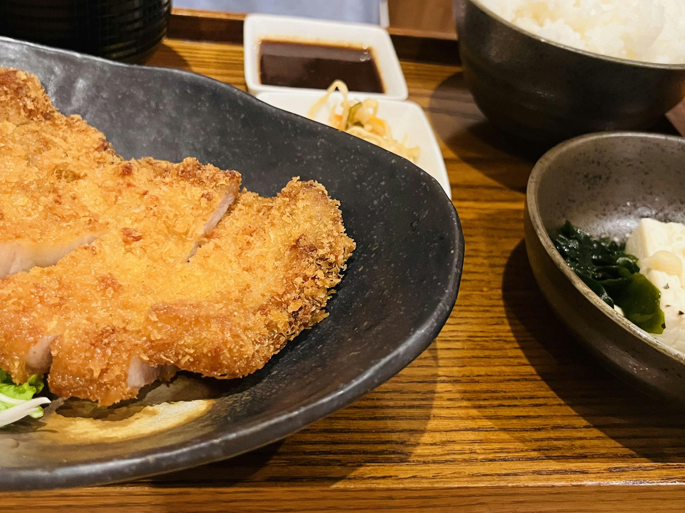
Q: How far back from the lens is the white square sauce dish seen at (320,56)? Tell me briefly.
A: The white square sauce dish seen at (320,56) sits about 378 millimeters away.
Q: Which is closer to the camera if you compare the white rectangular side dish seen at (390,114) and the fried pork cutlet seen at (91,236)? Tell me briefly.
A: Should be the fried pork cutlet.
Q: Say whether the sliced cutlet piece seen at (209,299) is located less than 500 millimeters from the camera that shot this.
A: Yes
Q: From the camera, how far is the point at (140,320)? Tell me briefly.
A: Approximately 190 millimeters.
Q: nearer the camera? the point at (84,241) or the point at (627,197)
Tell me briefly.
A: the point at (84,241)
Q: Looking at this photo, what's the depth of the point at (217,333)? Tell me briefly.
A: Maybe 187 millimeters.
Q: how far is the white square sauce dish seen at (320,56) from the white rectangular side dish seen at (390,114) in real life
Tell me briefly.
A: Somewhere around 71 millimeters.
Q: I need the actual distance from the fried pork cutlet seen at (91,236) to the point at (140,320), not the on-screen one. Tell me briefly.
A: I'd say 36 millimeters.
